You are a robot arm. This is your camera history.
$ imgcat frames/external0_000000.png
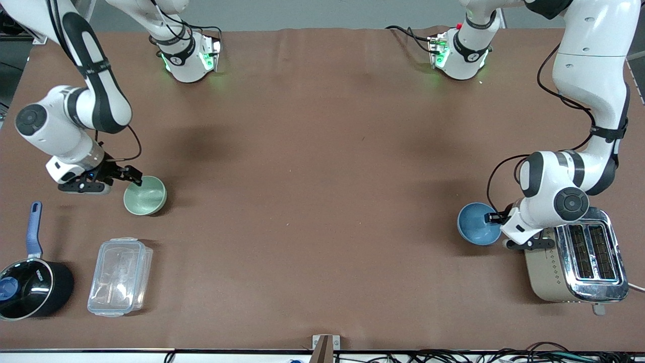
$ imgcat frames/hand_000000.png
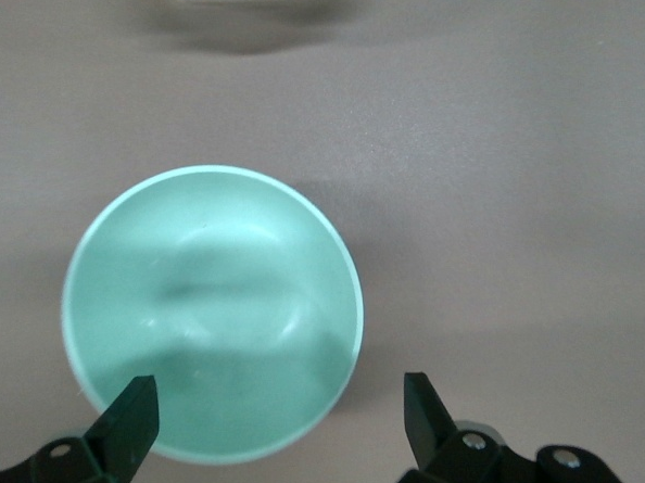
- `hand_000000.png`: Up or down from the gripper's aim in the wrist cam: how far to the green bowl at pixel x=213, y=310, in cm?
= 0.8 up
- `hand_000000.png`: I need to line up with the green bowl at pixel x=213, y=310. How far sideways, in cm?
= 4.0 to the left
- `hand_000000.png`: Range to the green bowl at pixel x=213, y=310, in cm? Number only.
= 22.8
